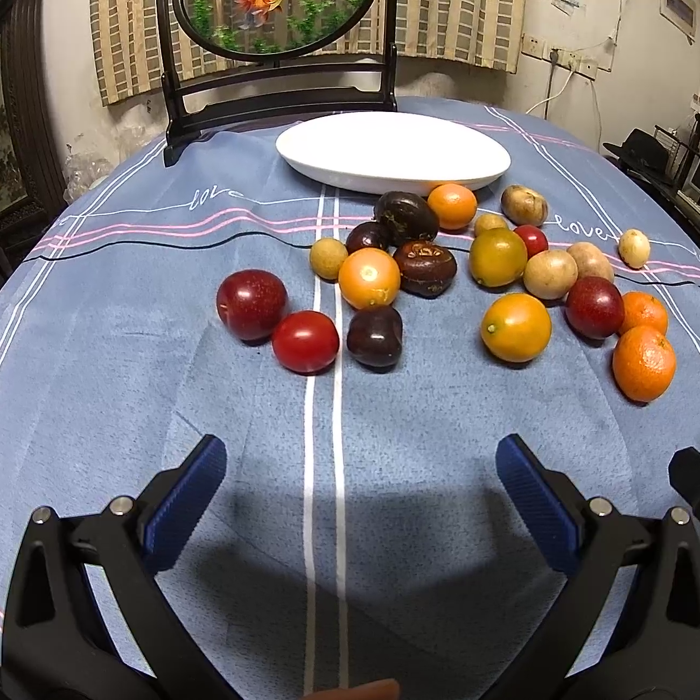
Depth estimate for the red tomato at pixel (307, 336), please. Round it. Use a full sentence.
The red tomato at pixel (307, 336) has a depth from the camera of 6 inches.

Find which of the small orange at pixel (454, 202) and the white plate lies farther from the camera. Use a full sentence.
Out of the small orange at pixel (454, 202) and the white plate, the one further from the camera is the white plate.

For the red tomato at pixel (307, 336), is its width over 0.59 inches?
yes

